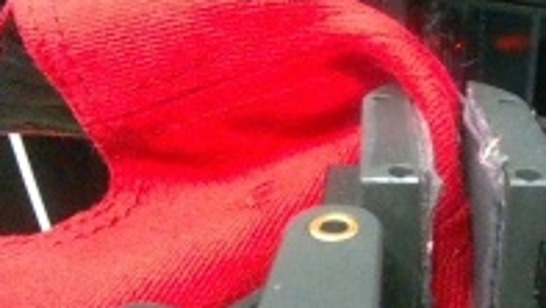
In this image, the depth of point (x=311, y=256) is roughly 3 inches.
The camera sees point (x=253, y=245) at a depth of 5 inches.
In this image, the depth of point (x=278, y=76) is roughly 5 inches.
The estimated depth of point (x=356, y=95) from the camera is 5 inches.
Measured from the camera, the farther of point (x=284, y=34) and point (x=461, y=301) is point (x=284, y=34).
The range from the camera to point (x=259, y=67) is 5 inches.
